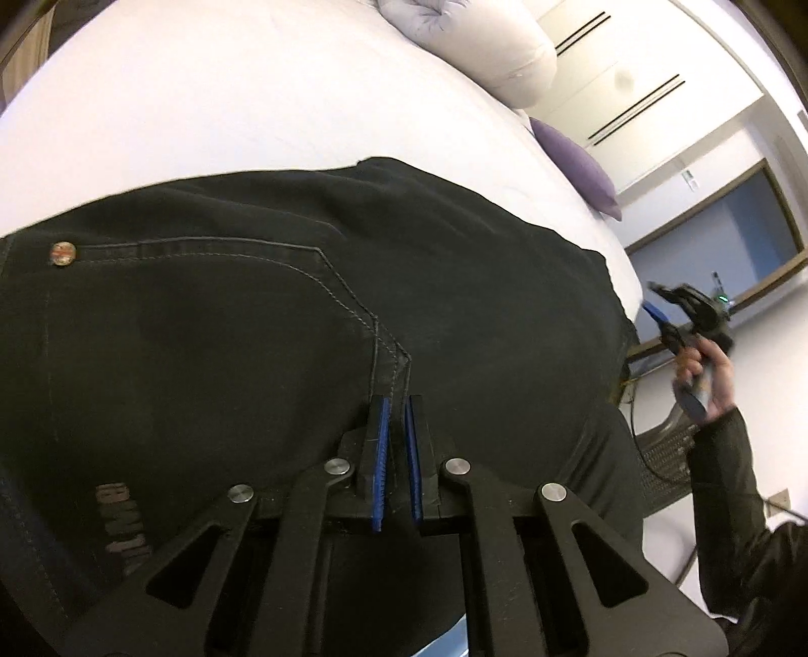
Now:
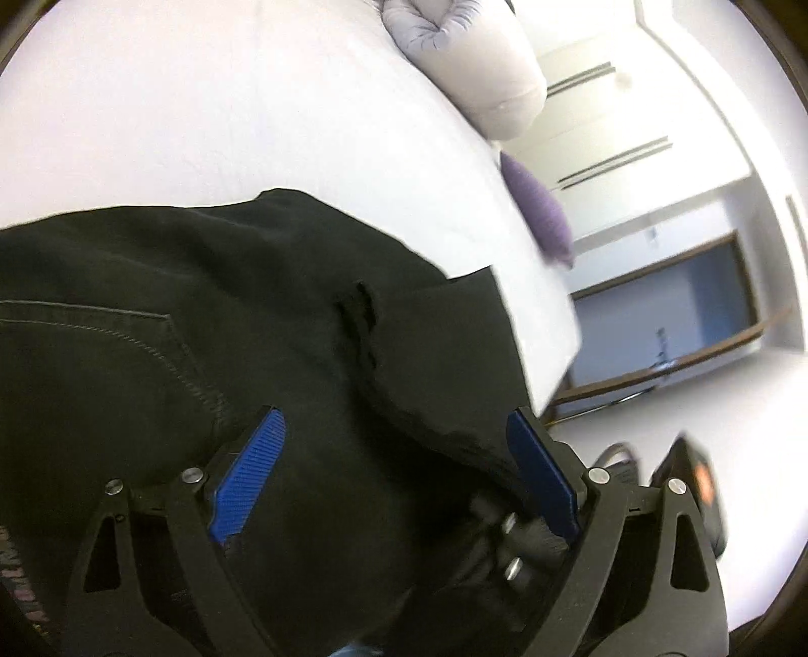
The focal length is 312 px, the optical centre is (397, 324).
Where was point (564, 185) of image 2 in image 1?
[594, 141]
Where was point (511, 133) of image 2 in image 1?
[533, 99]
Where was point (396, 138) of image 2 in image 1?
[442, 115]
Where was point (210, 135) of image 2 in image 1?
[297, 122]
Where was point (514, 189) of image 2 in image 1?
[550, 151]
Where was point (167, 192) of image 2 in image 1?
[279, 165]
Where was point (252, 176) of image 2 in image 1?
[342, 150]
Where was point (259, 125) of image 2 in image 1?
[333, 113]
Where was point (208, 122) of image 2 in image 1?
[290, 113]
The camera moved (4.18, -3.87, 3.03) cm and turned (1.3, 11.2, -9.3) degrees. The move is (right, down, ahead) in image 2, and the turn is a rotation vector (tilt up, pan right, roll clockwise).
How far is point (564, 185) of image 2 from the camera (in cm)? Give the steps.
Match in image 1: (594, 141)
Lens distortion: too large to triangulate
Depth by eye ≈ 190.4 cm
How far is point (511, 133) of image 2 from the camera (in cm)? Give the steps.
Match in image 1: (533, 99)
Lens distortion: too large to triangulate
Depth by eye ≈ 101.5 cm
